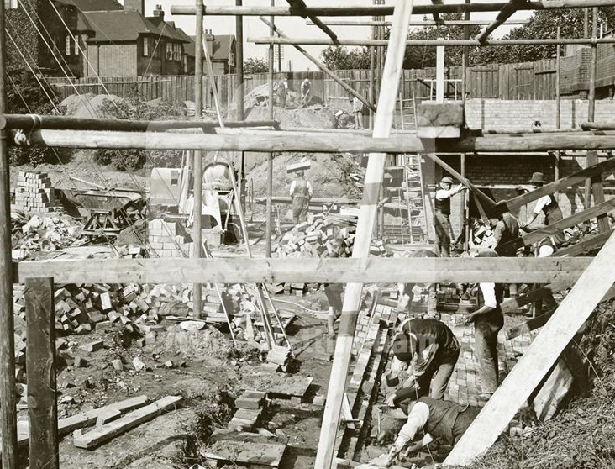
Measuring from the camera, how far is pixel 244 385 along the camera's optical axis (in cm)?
843

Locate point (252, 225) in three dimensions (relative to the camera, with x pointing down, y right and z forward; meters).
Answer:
(-0.27, -1.68, 20.21)

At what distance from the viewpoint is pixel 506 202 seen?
821cm

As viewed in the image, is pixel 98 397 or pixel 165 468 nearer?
pixel 165 468

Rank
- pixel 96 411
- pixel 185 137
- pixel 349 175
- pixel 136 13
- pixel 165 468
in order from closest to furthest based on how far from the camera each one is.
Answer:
1. pixel 185 137
2. pixel 165 468
3. pixel 96 411
4. pixel 349 175
5. pixel 136 13

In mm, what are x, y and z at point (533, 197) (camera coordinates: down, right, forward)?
(-446, 2751, 8166)

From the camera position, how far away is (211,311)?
11.2 m

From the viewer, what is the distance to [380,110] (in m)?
4.37

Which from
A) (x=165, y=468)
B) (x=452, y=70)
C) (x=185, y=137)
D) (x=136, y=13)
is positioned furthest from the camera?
(x=136, y=13)

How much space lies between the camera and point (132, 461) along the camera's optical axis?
5.71 metres

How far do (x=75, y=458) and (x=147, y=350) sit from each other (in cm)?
405

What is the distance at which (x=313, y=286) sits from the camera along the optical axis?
545 inches

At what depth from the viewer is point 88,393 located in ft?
25.7

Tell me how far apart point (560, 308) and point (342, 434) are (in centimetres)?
288

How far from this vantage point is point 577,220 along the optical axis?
7558 millimetres

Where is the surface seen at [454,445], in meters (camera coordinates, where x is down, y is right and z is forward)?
(1.84, 1.28, 5.91)

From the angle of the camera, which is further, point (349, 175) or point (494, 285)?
point (349, 175)

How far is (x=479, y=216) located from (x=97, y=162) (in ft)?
65.3

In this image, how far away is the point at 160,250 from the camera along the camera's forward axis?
48.9ft

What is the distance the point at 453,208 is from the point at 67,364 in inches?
463

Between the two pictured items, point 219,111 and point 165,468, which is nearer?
point 165,468

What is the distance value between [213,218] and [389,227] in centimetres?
507

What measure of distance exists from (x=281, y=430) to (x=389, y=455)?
1.66m
